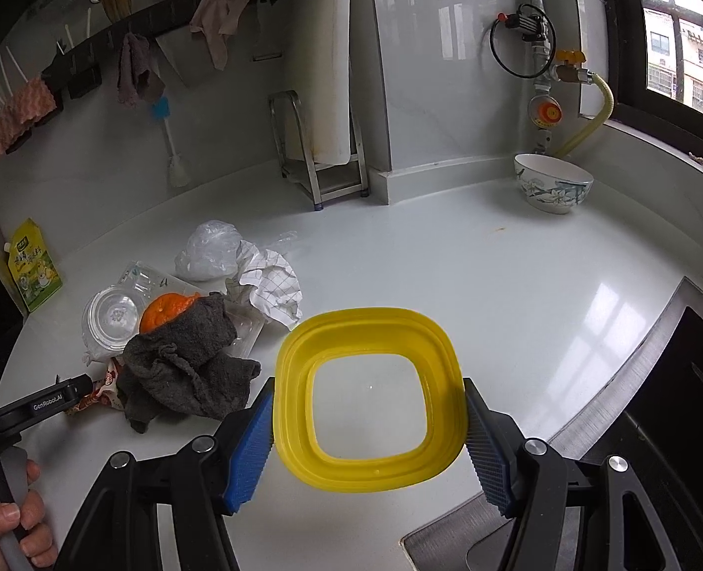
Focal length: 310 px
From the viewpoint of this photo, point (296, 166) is fifty-one centimetres away.
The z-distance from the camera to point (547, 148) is thirty-eight centimetres.
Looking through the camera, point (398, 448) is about fifteen centimetres away.
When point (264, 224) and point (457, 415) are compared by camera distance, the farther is point (264, 224).
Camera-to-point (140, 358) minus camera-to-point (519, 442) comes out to nine centimetres.
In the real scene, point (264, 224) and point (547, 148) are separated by forty-five centimetres, point to point.
